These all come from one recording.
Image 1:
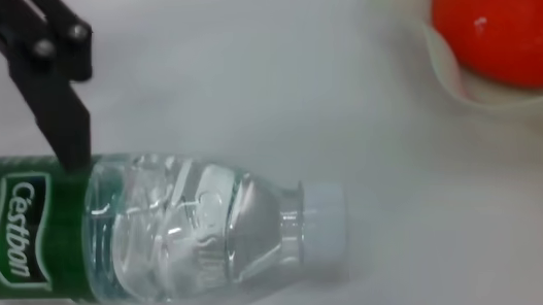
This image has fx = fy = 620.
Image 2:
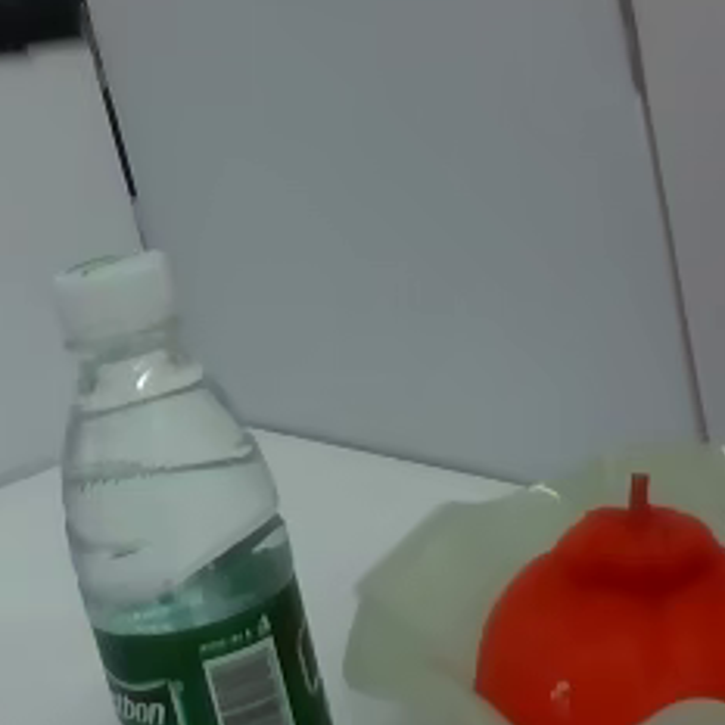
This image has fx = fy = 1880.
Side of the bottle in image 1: left.
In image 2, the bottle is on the left.
